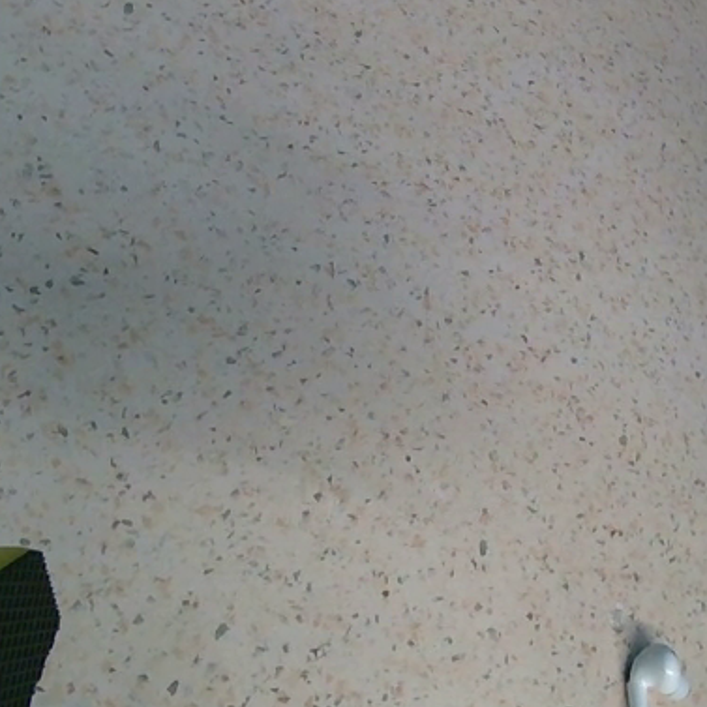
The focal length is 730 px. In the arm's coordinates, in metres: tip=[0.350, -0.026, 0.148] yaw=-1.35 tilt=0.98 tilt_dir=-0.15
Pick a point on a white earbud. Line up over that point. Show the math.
White earbud: at (657, 668)
Where the gripper would land: (170, 612)
Error right in the picture ≈ 0.175 m
Error up in the picture ≈ -0.016 m
Picture right, in the arm's axes = (cos(yaw), sin(yaw)) = (cos(-1.35), sin(-1.35)) = (0.219, -0.976)
Picture up, in the arm's axes = (-sin(yaw), cos(yaw)) = (0.976, 0.219)
Move = error right * picture right + error up * picture up = 0.175 * (0.219, -0.976) + (-0.016) * (0.976, 0.219) = (0.023, -0.174) m
New position = tip + move = (0.350, -0.026) + (0.023, -0.174) = (0.373, -0.200) m
Distance to move = sqrt(0.023^2 + (-0.174)^2) = 0.176 m
Lined up before moving (within 0.02 m)? 0.176 >= 0.02, so no
